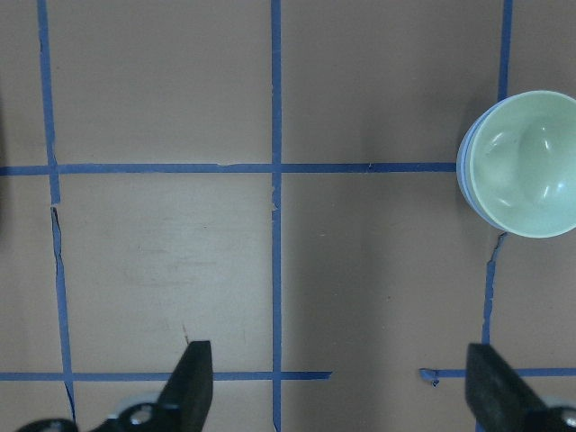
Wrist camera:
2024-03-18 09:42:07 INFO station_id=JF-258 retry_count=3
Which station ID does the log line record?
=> The log line records station ID JF-258.
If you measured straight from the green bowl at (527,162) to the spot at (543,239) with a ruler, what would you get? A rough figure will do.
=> 9 centimetres
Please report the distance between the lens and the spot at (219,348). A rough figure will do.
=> 48 centimetres
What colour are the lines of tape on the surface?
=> The lines of tape are blue.
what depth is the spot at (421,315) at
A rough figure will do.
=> 48 centimetres
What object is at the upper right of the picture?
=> A bowl or cup
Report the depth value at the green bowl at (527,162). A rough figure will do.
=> 44 centimetres
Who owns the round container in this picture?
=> Can't tell from the photo
